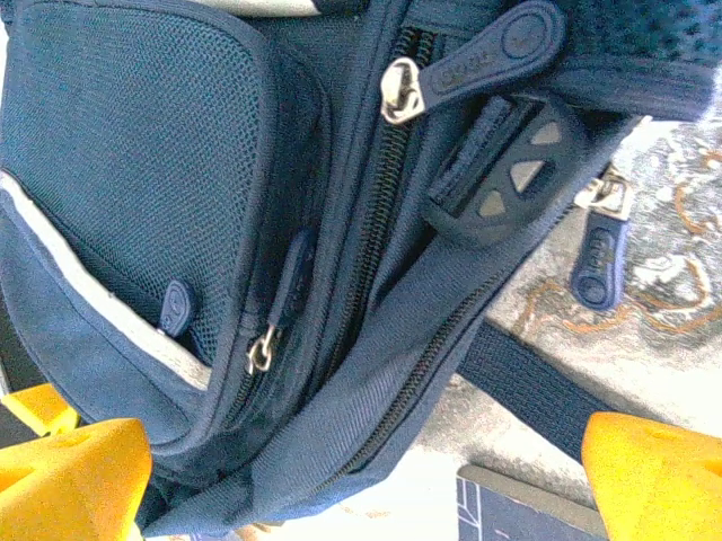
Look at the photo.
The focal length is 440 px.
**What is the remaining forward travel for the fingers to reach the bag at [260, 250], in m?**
~0.046 m.

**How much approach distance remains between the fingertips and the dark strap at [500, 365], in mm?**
~51 mm.

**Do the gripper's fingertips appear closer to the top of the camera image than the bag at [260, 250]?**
No.

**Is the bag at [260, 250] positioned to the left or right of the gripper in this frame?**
Left.

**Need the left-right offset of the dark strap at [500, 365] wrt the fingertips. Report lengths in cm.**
Right 4.5 cm.

